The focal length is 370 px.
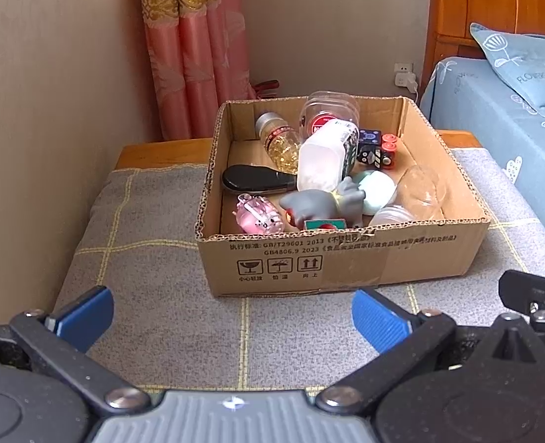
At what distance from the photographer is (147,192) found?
0.430 metres

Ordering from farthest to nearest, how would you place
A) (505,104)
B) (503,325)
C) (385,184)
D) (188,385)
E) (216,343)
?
(505,104)
(385,184)
(216,343)
(188,385)
(503,325)

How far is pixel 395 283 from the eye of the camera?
334 millimetres

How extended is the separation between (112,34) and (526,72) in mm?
1191

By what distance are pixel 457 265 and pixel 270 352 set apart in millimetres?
188

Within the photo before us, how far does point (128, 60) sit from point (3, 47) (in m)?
0.388

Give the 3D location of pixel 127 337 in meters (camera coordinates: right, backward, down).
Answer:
(-0.124, -0.293, 0.103)

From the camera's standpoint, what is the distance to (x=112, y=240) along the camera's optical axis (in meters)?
0.374

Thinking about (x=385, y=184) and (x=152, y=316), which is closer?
(x=152, y=316)

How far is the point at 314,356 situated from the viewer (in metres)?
0.286

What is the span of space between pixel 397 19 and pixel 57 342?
1.500 meters

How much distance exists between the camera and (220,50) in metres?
0.724

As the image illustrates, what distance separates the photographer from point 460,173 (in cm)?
33.2

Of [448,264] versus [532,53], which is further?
[532,53]

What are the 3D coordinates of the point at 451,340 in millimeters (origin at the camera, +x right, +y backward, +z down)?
(50, -90, 33)

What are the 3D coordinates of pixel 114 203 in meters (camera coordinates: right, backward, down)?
(-0.192, -0.420, -0.021)

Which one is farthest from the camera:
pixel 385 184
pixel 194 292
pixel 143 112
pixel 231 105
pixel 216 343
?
pixel 143 112

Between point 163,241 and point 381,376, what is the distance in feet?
1.085

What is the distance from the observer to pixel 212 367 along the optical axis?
27.9cm

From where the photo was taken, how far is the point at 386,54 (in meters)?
1.319

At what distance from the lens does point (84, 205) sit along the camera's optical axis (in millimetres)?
426

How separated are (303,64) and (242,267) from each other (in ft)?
4.025

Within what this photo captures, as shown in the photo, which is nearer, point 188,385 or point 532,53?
point 188,385
